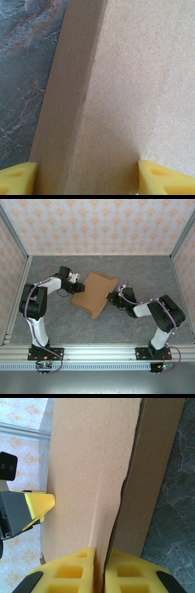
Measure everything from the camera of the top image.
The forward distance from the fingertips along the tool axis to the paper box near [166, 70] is 26 mm.
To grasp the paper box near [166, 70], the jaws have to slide right.
